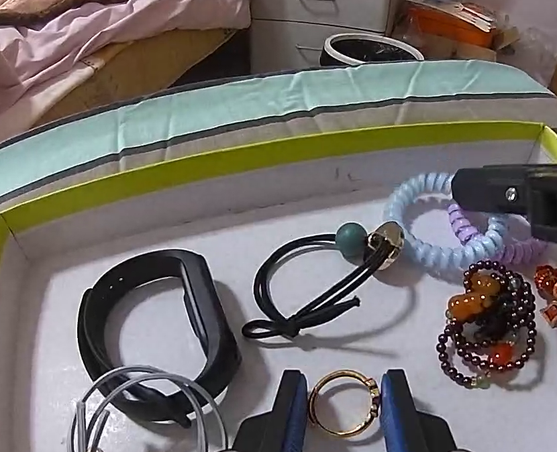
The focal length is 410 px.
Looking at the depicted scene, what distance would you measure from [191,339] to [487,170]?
0.130 meters

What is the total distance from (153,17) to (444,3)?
0.938m

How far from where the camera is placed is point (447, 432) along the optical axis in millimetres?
82

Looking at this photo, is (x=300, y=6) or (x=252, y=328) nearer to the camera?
(x=252, y=328)

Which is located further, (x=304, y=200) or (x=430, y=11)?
(x=430, y=11)

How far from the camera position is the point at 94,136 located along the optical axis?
23.8 cm

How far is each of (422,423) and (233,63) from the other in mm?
1285

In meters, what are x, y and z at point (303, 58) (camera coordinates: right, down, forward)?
(0.059, -0.497, 1.152)

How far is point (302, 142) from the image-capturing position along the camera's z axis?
17.6 cm

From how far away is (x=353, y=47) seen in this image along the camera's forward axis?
101.4 cm

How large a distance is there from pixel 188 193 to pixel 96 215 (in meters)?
0.043

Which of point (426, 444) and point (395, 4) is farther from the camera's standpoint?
point (395, 4)

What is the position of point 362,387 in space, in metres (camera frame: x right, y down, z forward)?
(0.027, 0.054, 0.128)

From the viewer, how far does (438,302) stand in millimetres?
150

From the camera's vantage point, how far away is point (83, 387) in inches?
5.17

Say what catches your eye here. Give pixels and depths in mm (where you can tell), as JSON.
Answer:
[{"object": "grey hair elastic", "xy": [130, 411], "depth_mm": 117}, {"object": "black wristband", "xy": [164, 330], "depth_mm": 147}, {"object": "green bead", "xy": [351, 241], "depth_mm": 159}, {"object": "gold ring", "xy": [345, 412]}, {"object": "dark beaded bracelet", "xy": [492, 330]}]

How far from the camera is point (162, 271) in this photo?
15.5cm

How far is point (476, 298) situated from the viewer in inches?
5.02
